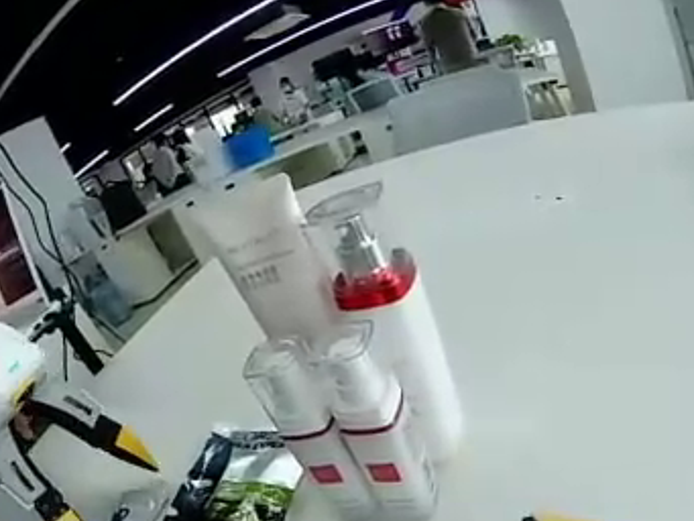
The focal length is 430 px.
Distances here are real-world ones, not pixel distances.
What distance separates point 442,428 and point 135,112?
561.7 centimetres

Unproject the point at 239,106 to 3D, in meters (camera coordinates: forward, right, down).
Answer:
(5.103, -1.305, -1.996)

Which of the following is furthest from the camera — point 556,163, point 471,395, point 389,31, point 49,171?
point 389,31

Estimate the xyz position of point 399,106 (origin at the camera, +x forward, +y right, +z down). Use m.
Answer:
(1.260, 0.167, -0.477)

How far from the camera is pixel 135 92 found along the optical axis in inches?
174.62

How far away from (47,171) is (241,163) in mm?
2143

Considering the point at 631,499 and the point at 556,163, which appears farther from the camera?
the point at 556,163

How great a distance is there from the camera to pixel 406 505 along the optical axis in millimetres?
195

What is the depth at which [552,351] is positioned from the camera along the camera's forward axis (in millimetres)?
284

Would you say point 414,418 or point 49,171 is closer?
point 414,418

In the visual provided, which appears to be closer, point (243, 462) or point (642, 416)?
point (642, 416)

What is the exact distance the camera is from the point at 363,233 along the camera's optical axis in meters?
0.195

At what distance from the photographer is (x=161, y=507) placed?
0.276 meters

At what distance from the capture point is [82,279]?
3.244m

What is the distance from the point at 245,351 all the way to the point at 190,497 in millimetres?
210

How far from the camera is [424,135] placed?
4.051 feet

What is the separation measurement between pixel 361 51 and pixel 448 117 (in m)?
4.065

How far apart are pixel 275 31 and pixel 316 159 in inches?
92.78

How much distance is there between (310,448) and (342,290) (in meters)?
0.078

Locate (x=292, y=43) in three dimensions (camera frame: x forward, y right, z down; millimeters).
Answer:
(4941, -617, -2792)

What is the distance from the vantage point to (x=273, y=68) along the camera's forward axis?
197.74 inches

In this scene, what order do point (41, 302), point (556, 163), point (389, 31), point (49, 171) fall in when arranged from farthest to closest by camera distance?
point (389, 31), point (49, 171), point (556, 163), point (41, 302)

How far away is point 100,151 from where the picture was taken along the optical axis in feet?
15.462
